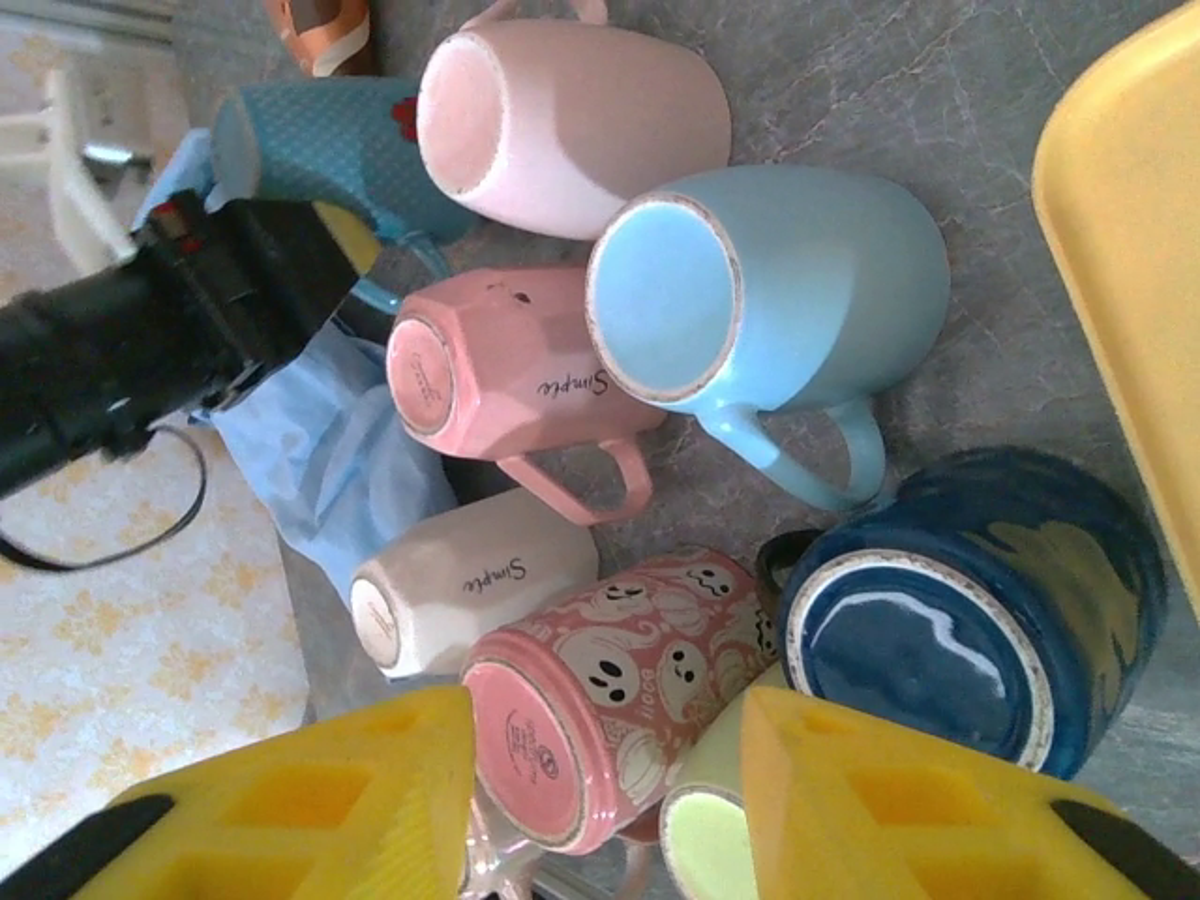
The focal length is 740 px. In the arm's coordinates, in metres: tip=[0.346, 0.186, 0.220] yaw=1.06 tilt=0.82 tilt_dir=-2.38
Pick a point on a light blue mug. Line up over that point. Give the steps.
Light blue mug: at (769, 282)
Spot straight below the gripper: (1067, 451)
Offset right in the picture ≈ -0.050 m
Offset up in the picture ≈ 0.052 m
Picture right, in the arm's axes = (cos(yaw), sin(yaw)) = (cos(1.06), sin(1.06)) = (0.489, 0.872)
Picture up, in the arm's axes = (-sin(yaw), cos(yaw)) = (-0.872, 0.489)
Move = offset right * picture right + offset up * picture up = -0.050 * (0.489, 0.872) + 0.052 * (-0.872, 0.489) = (-0.070, -0.018) m
New position = tip + move = (0.346, 0.186) + (-0.070, -0.018) = (0.276, 0.168) m
Distance to move = sqrt((-0.070)^2 + (-0.018)^2) = 0.072 m
Lined up already (within 0.02 m)? 0.072 >= 0.02, so no
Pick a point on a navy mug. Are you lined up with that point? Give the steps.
Navy mug: at (957, 600)
Spot straight below the gripper: (1067, 451)
Offset right in the picture ≈ 0.000 m
Offset up in the picture ≈ -0.023 m
Picture right, in the arm's axes = (cos(yaw), sin(yaw)) = (cos(1.06), sin(1.06)) = (0.489, 0.872)
Picture up, in the arm's axes = (-sin(yaw), cos(yaw)) = (-0.872, 0.489)
Move = offset right * picture right + offset up * picture up = 0.000 * (0.489, 0.872) + (-0.023) * (-0.872, 0.489) = (0.020, -0.011) m
New position = tip + move = (0.346, 0.186) + (0.020, -0.011) = (0.366, 0.175) m
Distance to move = sqrt(0.020^2 + (-0.011)^2) = 0.023 m
Lined up (within 0.02 m)? 0.023 >= 0.02, so no
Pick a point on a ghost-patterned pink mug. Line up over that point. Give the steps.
Ghost-patterned pink mug: at (619, 704)
Spot straight below the gripper: (1067, 451)
Offset right in the picture ≈ -0.100 m
Offset up in the picture ≈ -0.090 m
Picture right, in the arm's axes = (cos(yaw), sin(yaw)) = (cos(1.06), sin(1.06)) = (0.489, 0.872)
Picture up, in the arm's axes = (-sin(yaw), cos(yaw)) = (-0.872, 0.489)
Move = offset right * picture right + offset up * picture up = -0.100 * (0.489, 0.872) + (-0.090) * (-0.872, 0.489) = (0.030, -0.131) m
New position = tip + move = (0.346, 0.186) + (0.030, -0.131) = (0.376, 0.055) m
Distance to move = sqrt(0.030^2 + (-0.131)^2) = 0.134 m
Lined up already (within 0.02 m)? 0.134 >= 0.02, so no
